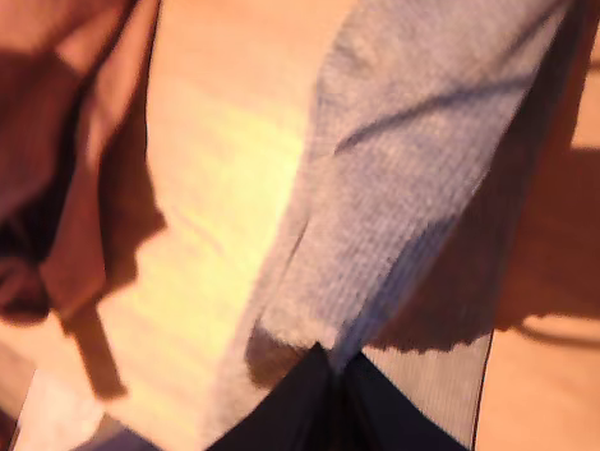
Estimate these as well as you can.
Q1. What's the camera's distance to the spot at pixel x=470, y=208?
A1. approximately 23.6 centimetres

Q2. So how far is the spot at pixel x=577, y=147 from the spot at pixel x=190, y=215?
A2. approximately 17.3 centimetres

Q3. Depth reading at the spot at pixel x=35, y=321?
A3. approximately 29.1 centimetres

